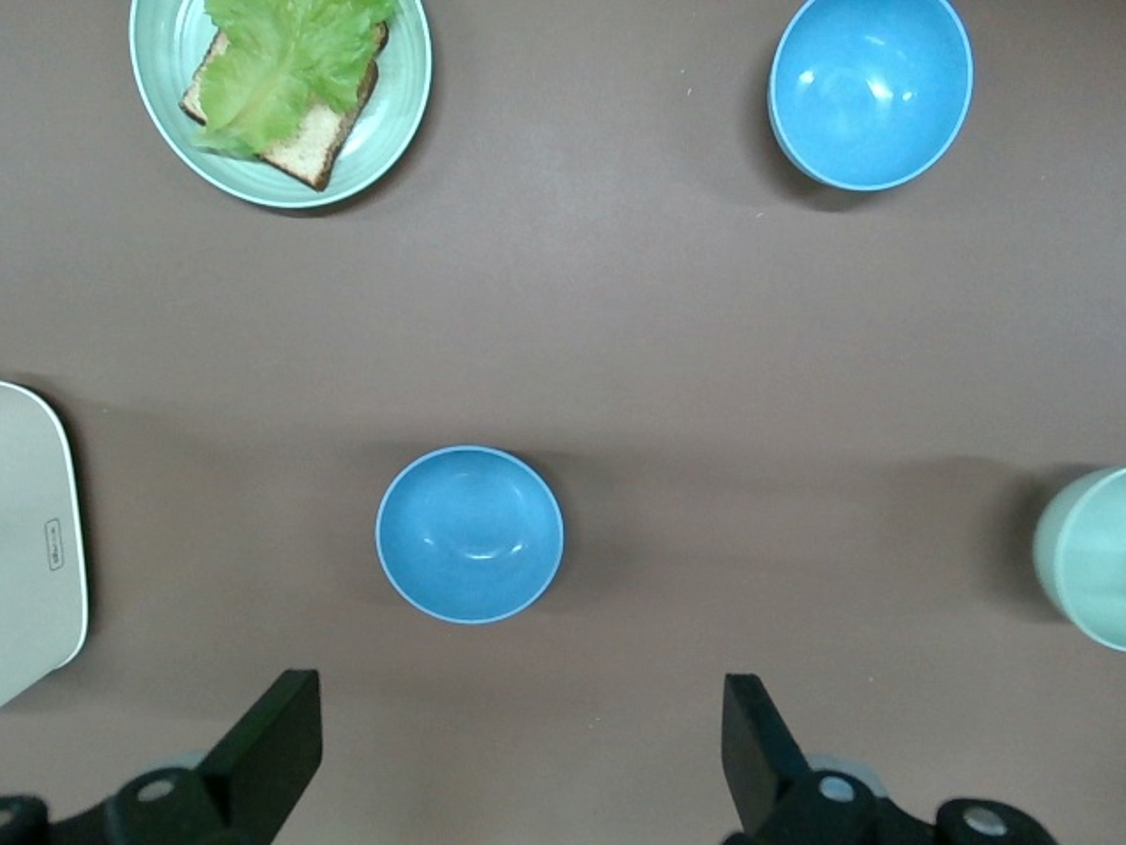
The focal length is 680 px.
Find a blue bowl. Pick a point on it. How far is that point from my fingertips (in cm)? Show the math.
Where the fingertips would meet: pixel (525, 688), depth ≈ 16.4 cm
Blue bowl: pixel (468, 536), depth ≈ 53.4 cm
Ahead = object depth - fingertip depth = 53.4 - 16.4 = 37.0 cm
Right of the fingertips ≈ -6.8 cm
Down from the fingertips ≈ 2.0 cm
Straight-line distance = sqrt(ahead^2 + right^2 + down^2) = sqrt(37.0^2 + (-6.8)^2 + 2.0^2) = 37.7 cm
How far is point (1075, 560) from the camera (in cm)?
53.2
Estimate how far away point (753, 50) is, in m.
0.48
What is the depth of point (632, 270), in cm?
51.0
